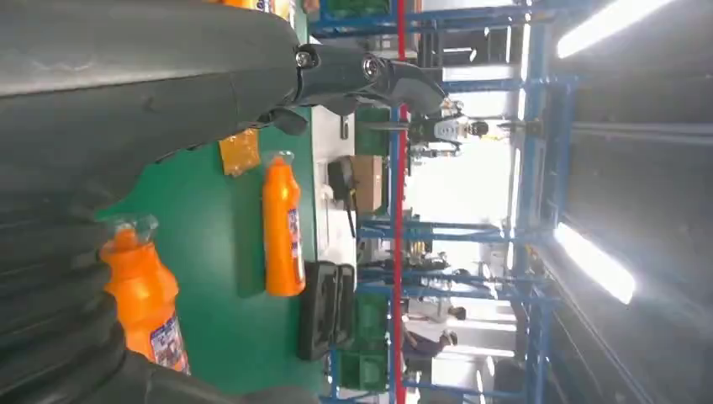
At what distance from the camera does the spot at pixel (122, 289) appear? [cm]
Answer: 33.1
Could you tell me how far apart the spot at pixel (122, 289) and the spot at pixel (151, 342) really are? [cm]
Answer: 6.3
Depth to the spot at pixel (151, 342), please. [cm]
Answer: 35.0
